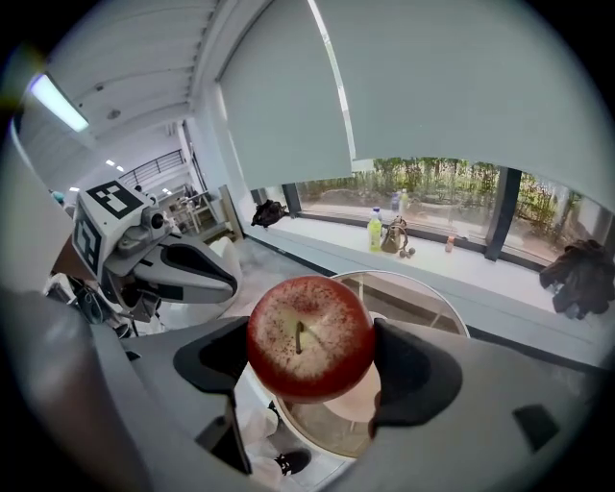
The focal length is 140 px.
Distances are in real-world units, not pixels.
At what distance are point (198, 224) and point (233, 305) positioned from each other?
12.536 ft

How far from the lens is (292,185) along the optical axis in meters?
1.61

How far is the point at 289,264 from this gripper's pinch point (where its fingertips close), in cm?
164.0

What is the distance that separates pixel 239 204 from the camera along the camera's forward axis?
2.25 meters

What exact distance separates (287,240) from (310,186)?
2.111ft

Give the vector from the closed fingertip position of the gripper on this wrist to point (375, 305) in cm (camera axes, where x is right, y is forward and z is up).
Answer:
(26.1, 39.6, -16.8)

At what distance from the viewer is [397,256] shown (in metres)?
0.77

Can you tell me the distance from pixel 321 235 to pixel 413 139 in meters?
0.91

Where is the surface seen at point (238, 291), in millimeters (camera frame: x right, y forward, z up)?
(-751, 1447, -484)

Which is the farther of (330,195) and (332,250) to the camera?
(330,195)

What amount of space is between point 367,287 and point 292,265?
1.21m

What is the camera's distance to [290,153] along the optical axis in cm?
118.7

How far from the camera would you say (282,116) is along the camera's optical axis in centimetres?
101.8

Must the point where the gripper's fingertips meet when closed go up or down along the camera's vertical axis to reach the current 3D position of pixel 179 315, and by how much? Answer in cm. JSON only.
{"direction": "down", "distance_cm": 57.6}

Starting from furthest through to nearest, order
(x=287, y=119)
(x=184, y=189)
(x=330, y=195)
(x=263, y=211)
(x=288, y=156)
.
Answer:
1. (x=184, y=189)
2. (x=263, y=211)
3. (x=330, y=195)
4. (x=288, y=156)
5. (x=287, y=119)

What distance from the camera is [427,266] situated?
64.5 centimetres

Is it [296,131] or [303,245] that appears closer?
[296,131]

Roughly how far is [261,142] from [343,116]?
41.22 inches

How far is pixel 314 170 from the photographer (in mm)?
1112

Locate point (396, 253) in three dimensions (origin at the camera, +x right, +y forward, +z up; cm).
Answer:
(52.5, 78.9, -3.8)

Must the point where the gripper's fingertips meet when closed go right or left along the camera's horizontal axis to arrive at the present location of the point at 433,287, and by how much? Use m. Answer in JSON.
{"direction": "right", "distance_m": 0.681}

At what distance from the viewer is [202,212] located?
3825 millimetres

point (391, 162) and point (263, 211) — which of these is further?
point (263, 211)

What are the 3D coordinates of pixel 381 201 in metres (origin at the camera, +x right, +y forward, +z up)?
(0.593, 1.086, 0.372)

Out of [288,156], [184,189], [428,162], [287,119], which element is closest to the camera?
[428,162]

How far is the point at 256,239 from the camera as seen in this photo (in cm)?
248.0

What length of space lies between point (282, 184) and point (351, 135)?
1.01 metres
